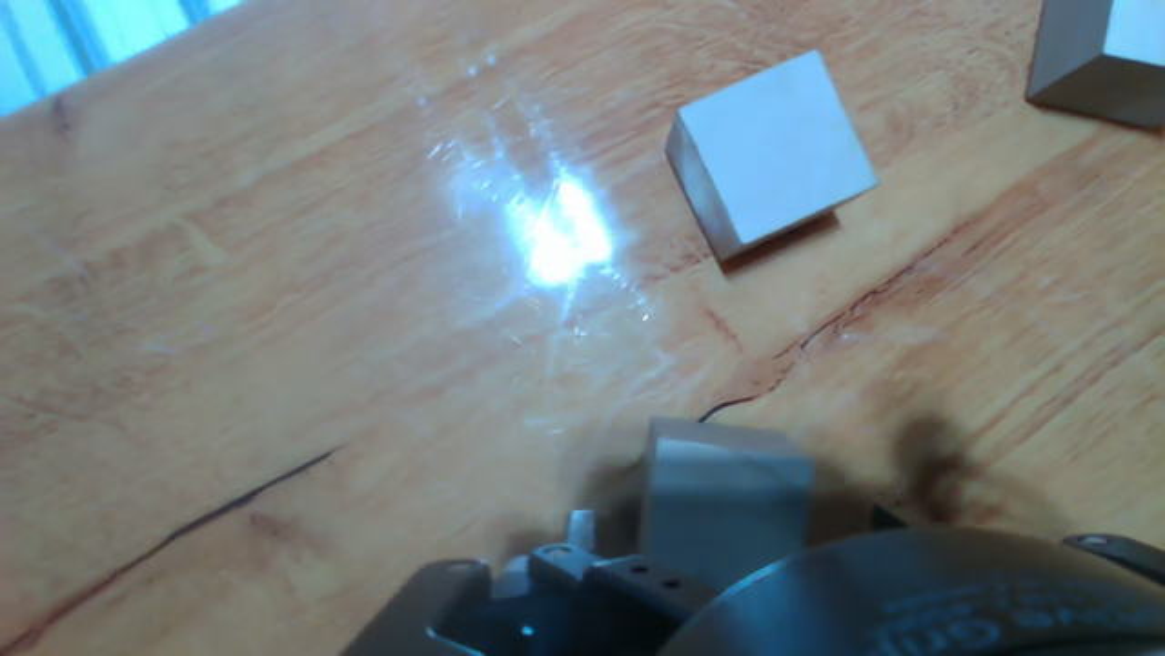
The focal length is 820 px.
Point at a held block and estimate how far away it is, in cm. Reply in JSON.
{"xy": [723, 496], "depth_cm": 26.0}
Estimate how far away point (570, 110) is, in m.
0.314
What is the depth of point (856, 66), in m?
0.316
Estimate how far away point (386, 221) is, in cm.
31.2
